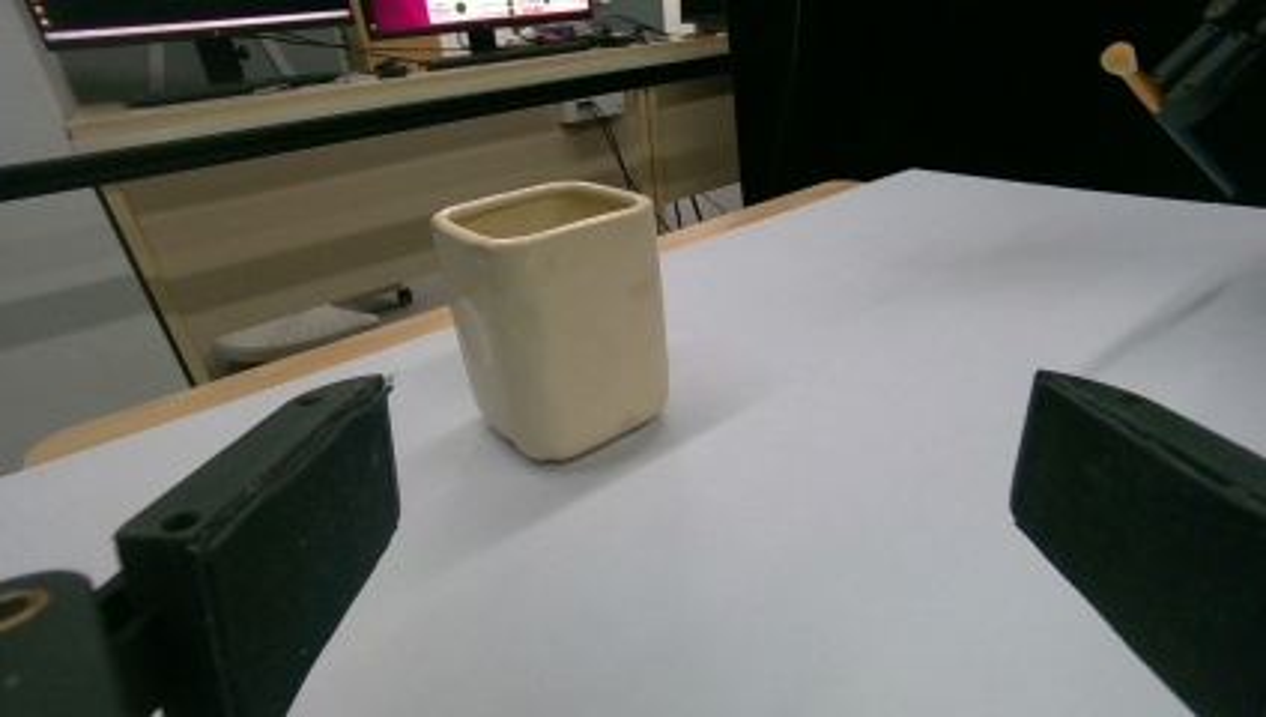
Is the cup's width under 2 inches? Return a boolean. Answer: false
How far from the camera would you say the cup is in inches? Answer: 9.7
